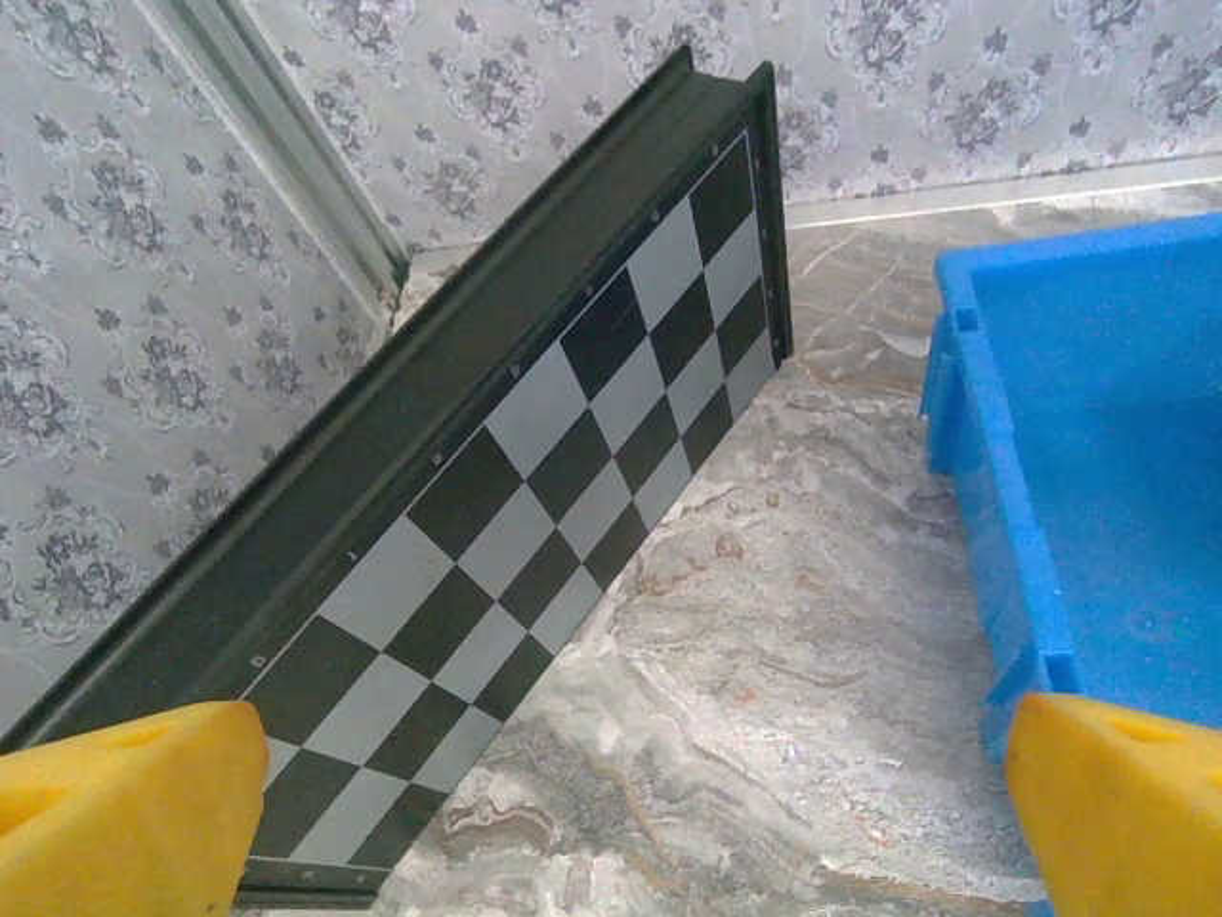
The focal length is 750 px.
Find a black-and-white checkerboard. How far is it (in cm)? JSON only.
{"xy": [405, 673], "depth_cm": 27.9}
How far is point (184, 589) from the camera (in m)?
0.23
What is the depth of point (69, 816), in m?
0.06
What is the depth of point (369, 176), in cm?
53.0
